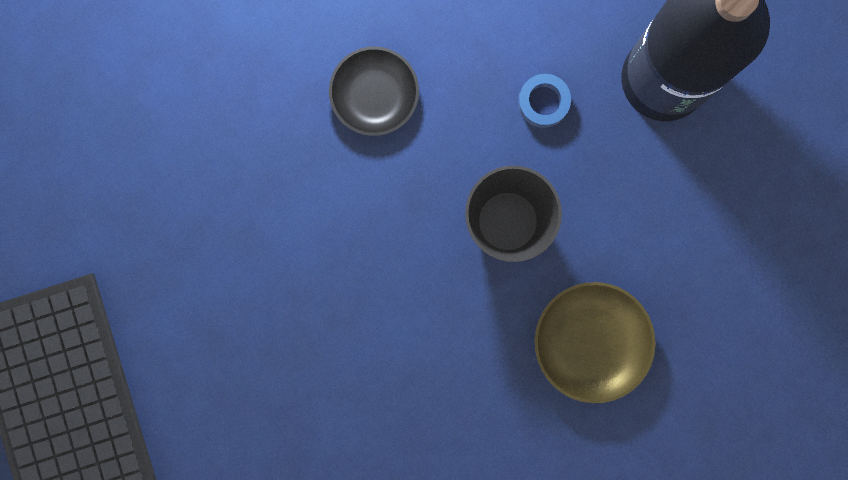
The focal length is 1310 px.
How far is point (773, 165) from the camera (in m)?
1.305
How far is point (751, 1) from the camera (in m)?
1.001
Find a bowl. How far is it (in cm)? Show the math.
Location: (595, 342)
Edge pixels: (595, 282), (595, 402)
Size in the image = 402 - 282 = 120 px
Actual size: about 11.6 cm
Distance = focal length * actual size / size in the image = 1310 * 11.6 / 120 = 126.6 cm
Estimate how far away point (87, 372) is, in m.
1.273
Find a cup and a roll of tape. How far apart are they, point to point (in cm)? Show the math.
Cup: at (513, 213), depth: about 129.7 cm
Roll of tape: at (551, 84), depth: about 129.2 cm
Gap across the image: about 13.3 cm
Depth gap = 129.7 - 129.2 = 0.5 cm
Straight-line distance = sqrt(gap across the image^2 + depth gap^2) = sqrt(13.3^2 + 0.5^2) = 13.3 cm
